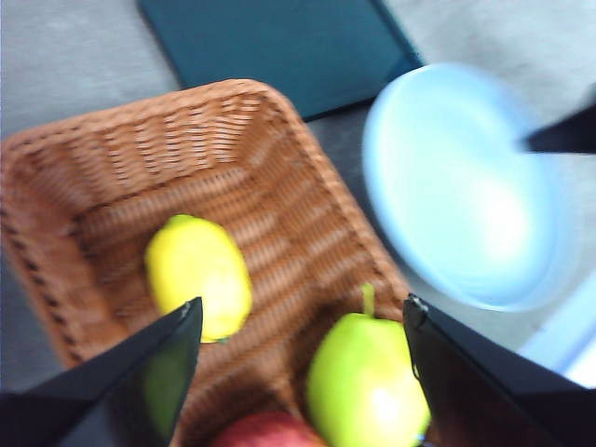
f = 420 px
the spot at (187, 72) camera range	35.9 centimeters
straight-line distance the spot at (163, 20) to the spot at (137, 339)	34.6 centimeters
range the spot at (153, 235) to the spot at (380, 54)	31.5 centimeters
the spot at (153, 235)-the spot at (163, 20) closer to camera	The spot at (153, 235)
